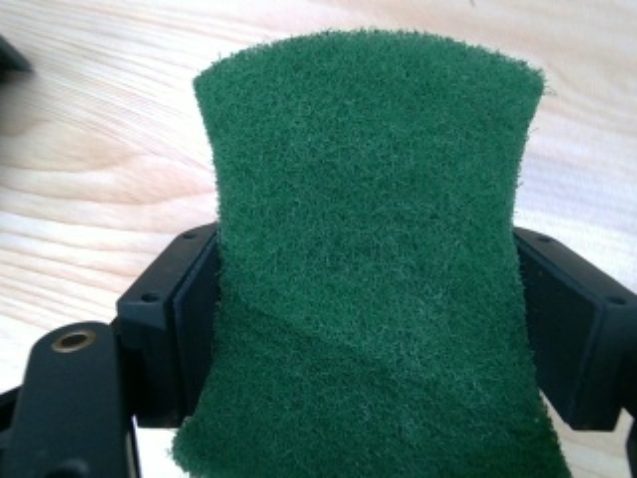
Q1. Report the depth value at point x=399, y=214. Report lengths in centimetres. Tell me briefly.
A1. Somewhere near 8.0 cm.

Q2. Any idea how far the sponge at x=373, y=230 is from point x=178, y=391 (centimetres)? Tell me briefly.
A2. Estimated: 4.3 cm.

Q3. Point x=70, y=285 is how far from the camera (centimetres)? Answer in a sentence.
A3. The camera is 17.9 cm from point x=70, y=285.

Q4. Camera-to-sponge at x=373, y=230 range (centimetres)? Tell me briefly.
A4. Depth: 8.0 cm.

